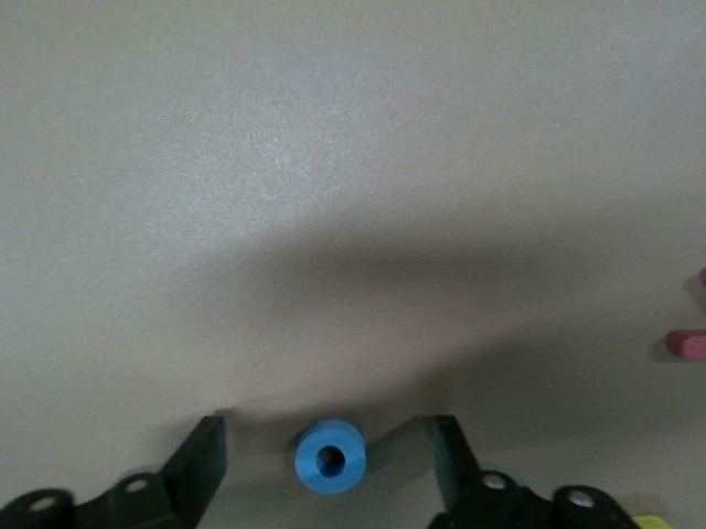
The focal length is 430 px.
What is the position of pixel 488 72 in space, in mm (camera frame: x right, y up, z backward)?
(43, 64, -137)

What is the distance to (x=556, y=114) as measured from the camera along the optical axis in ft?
0.456

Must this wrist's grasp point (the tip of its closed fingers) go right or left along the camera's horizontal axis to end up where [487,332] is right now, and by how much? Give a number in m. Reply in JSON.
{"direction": "right", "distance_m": 0.056}

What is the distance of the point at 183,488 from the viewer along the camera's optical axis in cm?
11.9

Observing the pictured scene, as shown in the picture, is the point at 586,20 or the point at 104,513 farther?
the point at 586,20

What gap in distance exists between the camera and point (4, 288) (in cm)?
14.7

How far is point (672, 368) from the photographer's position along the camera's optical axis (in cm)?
15.1

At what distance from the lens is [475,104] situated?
0.139 metres

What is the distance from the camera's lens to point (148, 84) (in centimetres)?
13.8

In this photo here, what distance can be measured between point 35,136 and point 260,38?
8.1cm

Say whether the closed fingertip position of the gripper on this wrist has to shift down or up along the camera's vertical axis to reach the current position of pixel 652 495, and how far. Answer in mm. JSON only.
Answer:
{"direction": "down", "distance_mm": 21}

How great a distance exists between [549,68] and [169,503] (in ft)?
0.541

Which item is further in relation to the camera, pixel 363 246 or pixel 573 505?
pixel 363 246

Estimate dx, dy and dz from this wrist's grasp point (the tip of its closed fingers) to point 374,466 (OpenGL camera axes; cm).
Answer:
(1.7, -1.0, 0.9)

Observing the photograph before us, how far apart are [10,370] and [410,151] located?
160 mm

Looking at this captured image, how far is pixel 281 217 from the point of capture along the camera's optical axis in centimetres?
14.3

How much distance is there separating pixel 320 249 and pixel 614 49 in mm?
115

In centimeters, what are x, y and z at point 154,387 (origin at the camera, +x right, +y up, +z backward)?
(-7.2, -4.2, -15.1)

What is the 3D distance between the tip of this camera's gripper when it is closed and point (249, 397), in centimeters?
3.5

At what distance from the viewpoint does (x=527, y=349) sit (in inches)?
5.89

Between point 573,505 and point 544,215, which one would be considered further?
point 544,215

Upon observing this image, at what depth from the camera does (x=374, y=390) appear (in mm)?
152

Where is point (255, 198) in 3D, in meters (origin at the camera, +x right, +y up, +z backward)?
(-0.034, 0.024, -0.143)

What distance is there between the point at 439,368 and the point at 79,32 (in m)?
0.162

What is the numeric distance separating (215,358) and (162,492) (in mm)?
50
